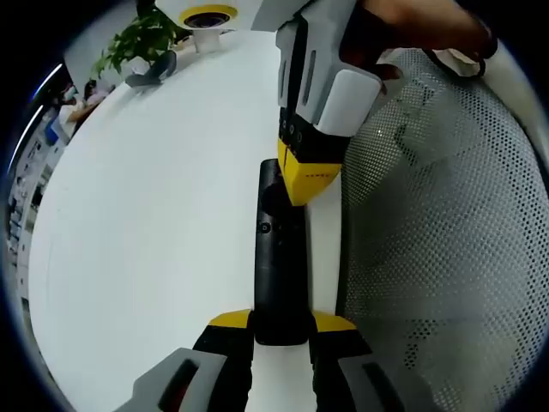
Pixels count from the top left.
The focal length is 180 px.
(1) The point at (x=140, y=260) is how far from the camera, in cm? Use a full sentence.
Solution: The point at (x=140, y=260) has a depth from the camera of 13.7 cm.
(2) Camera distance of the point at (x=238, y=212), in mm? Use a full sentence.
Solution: The camera sees the point at (x=238, y=212) at a depth of 155 mm.
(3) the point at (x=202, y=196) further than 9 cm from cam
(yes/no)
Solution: yes
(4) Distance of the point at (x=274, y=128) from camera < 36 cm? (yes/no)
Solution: yes
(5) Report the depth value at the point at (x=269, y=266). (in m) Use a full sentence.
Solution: The point at (x=269, y=266) appears at a camera distance of 0.127 m.
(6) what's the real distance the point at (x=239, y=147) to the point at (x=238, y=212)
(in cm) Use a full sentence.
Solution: A straight line from the point at (x=239, y=147) to the point at (x=238, y=212) would be 7.8 cm long.
